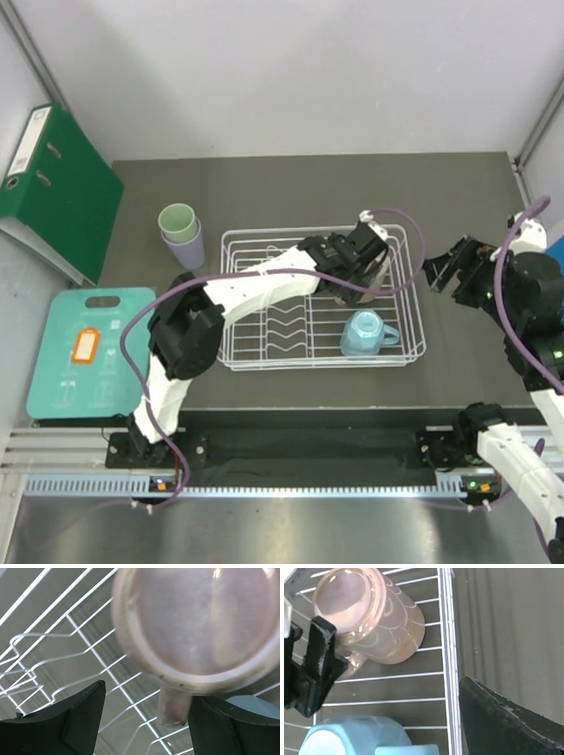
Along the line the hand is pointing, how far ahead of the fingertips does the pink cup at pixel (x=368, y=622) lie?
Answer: 12.1 cm
